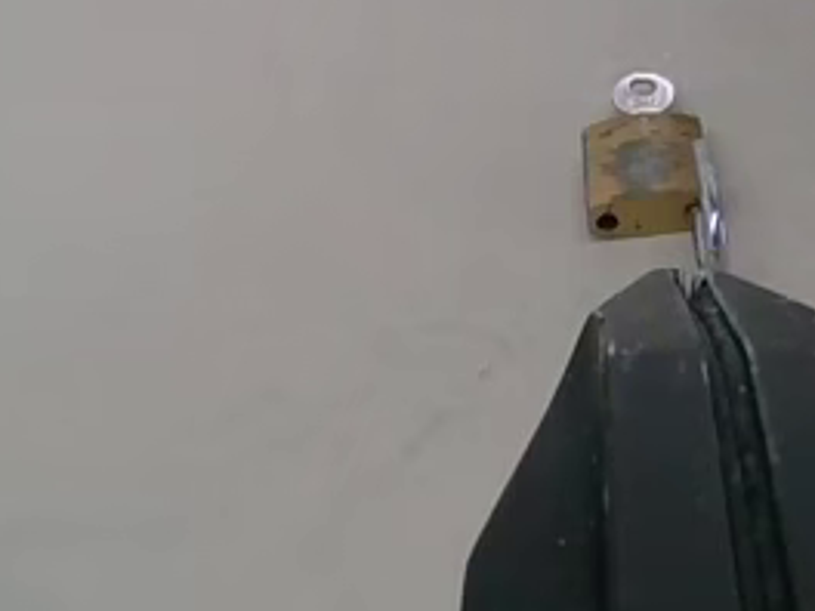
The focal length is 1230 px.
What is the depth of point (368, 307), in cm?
20.9
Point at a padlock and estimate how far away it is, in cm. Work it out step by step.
Pixel: (643, 171)
Opposite edges: (584, 176), (707, 161)
Span in pixels = √((707 - 584)² + (176 - 161)²) = 124 px
Physical span ≈ 2.2 cm
Depth = focal length · physical span / span in pixels = 1230 · 2.2 / 124 = 21.8 cm
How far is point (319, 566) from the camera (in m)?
0.175
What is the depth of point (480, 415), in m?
0.191
